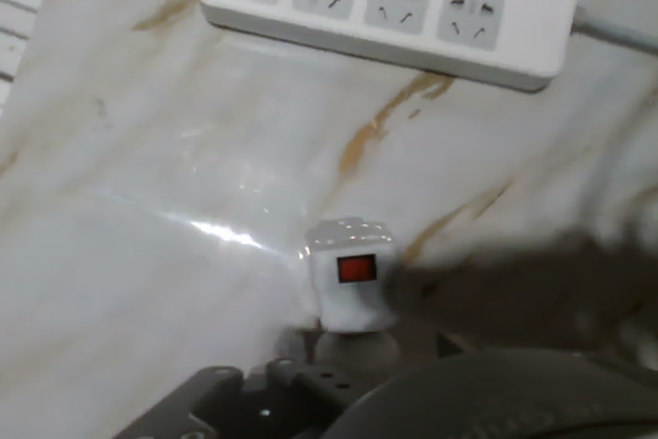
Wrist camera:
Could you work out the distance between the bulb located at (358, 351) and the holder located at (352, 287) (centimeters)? The vector from the bulb located at (358, 351) to the holder located at (352, 287) has a length of 4.1 centimeters.
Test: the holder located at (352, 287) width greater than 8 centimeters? Nope
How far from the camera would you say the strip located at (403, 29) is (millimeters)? The distance from the camera to the strip located at (403, 29) is 314 millimeters.
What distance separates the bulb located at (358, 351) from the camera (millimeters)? From where the picture was taken, the bulb located at (358, 351) is about 285 millimeters away.
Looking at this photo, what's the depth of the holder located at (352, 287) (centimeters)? The estimated depth of the holder located at (352, 287) from the camera is 26.5 centimeters.
